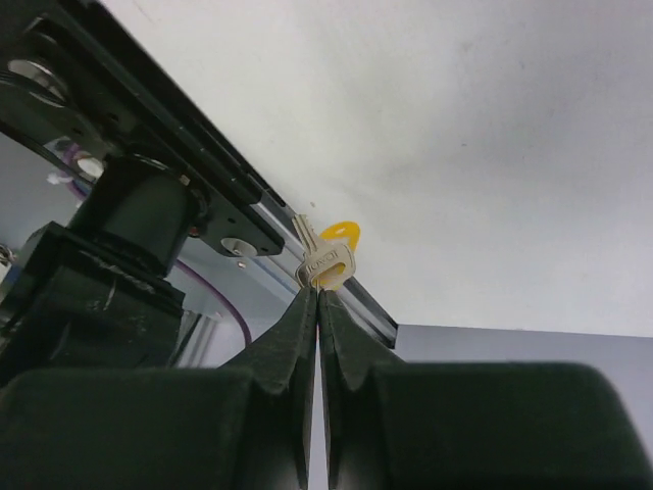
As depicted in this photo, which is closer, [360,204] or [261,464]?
[261,464]

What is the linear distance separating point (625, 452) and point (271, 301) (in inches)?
17.25

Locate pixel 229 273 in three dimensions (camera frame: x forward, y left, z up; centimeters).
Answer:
(41.4, 9.8, -3.0)

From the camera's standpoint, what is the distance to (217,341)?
1.875 ft

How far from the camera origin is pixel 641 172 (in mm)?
167

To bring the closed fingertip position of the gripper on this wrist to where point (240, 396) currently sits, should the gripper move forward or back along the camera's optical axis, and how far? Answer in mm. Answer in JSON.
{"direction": "back", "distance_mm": 112}

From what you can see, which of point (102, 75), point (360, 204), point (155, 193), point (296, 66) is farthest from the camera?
point (360, 204)

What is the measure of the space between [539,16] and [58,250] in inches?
8.42

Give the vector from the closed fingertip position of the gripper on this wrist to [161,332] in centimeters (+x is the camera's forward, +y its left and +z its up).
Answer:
(4.5, 7.6, -2.4)

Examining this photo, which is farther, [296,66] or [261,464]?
[296,66]

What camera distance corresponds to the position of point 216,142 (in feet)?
0.754

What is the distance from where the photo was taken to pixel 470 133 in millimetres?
174

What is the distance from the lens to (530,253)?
24.1 cm

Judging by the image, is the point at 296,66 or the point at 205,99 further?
the point at 205,99

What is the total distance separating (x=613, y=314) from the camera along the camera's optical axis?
0.916 ft

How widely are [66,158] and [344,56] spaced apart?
232 mm

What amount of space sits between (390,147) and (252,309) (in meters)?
0.359

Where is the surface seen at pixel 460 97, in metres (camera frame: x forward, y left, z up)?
(0.160, -0.055, 0.058)

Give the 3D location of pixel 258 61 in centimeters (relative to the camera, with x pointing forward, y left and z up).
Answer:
(17.1, 2.8, 7.8)

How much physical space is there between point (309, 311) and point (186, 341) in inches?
19.63

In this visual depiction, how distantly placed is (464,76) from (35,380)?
160 mm

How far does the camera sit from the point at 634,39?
4.92 inches

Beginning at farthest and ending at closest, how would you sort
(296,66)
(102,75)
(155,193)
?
(155,193) > (102,75) > (296,66)

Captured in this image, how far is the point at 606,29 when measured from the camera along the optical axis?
12.4 centimetres

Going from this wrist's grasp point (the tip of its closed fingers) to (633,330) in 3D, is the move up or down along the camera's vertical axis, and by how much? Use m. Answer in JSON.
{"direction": "down", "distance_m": 0.045}

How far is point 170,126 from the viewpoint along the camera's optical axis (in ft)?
0.727

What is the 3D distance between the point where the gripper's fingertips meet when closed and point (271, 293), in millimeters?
288
